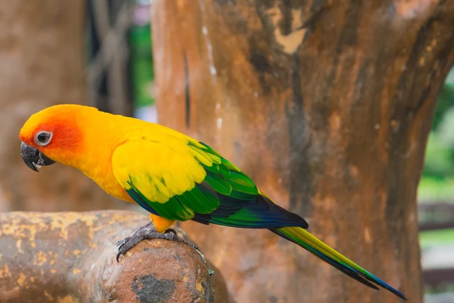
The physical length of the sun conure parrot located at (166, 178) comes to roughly 29.5 centimetres.
